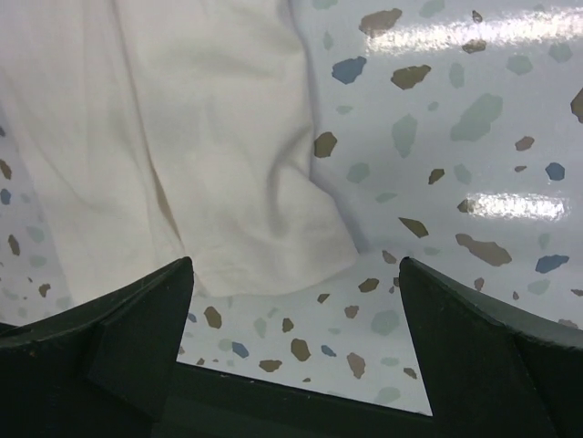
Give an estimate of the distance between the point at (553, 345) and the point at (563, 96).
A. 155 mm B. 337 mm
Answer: A
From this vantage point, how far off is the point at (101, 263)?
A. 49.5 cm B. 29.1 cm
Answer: B
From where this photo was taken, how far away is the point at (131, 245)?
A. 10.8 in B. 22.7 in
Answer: A
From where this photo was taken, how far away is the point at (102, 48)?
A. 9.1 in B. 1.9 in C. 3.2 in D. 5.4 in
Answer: A
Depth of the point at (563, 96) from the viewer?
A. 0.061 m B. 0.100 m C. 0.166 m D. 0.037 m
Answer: C
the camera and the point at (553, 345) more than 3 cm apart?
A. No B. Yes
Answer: B
